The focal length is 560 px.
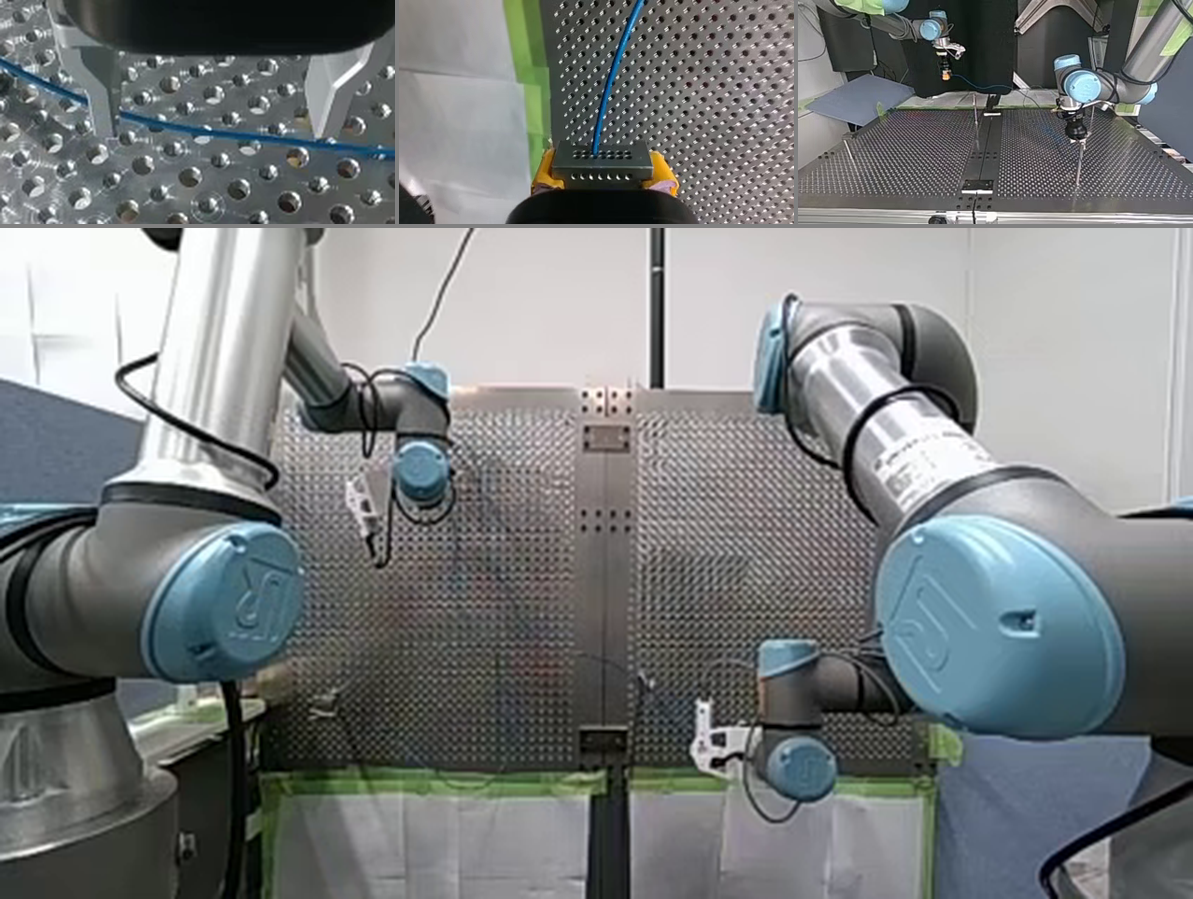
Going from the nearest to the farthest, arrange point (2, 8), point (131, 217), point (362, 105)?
1. point (131, 217)
2. point (362, 105)
3. point (2, 8)

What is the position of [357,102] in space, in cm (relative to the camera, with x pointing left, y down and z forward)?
(-6.8, -0.4, 24.1)

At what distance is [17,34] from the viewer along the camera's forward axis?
10.26 inches

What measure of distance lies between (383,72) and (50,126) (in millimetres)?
147

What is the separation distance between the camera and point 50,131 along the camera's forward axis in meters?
0.236

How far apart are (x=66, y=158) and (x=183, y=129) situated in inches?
1.95

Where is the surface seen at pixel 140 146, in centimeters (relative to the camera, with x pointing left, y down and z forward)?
(2.4, 1.4, 23.2)

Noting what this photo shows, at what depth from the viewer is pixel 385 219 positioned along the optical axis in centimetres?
21.7

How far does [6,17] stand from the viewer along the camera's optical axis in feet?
0.871

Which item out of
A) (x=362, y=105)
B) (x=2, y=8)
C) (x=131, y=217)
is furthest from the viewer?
(x=2, y=8)

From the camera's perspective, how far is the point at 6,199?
22.2 cm

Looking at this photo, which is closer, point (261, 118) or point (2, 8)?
point (261, 118)

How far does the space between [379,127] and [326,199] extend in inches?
1.59

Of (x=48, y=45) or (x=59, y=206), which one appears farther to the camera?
(x=48, y=45)

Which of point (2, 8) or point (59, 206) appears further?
point (2, 8)

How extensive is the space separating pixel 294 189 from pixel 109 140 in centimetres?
7.9

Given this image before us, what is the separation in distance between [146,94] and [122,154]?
3.0 centimetres

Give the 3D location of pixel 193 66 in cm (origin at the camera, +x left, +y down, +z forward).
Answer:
(0.2, -2.0, 25.1)

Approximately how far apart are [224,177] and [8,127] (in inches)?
3.74

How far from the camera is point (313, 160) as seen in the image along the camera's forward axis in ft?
0.750

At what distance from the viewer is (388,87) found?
24.5cm

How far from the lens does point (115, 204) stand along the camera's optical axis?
22.1cm

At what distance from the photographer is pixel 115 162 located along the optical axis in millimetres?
229
